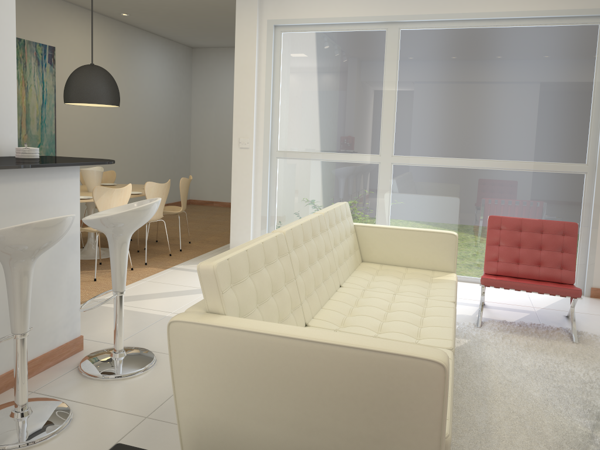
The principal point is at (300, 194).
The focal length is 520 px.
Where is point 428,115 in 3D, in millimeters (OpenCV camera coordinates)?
(1330, -819, 5363)

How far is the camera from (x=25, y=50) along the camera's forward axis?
654 centimetres

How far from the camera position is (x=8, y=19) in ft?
11.1

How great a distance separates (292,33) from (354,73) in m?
0.84

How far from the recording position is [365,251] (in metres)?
4.13

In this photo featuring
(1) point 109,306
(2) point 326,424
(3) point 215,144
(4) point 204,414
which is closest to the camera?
(2) point 326,424

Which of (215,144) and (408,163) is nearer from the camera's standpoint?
(408,163)

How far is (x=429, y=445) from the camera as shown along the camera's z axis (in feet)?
5.28

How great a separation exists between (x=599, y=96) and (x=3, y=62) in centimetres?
497

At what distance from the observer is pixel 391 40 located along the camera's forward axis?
5.40m

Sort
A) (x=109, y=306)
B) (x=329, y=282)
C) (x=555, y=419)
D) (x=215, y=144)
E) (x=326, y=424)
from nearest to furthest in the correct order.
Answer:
(x=326, y=424)
(x=555, y=419)
(x=329, y=282)
(x=109, y=306)
(x=215, y=144)

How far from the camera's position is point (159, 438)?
239 centimetres

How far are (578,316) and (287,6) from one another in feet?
13.6

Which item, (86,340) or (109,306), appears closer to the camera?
(86,340)

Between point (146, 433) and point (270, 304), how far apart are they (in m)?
0.87

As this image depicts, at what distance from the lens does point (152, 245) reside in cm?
663

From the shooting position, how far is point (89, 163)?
313cm

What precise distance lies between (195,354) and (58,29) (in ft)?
21.7

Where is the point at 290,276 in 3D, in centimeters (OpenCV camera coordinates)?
(-5, 41, 260)

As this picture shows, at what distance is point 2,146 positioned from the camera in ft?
11.2

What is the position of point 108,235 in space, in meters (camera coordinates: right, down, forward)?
(-1.11, 0.24, 3.00)

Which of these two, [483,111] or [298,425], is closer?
[298,425]

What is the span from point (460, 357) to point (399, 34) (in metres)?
3.36
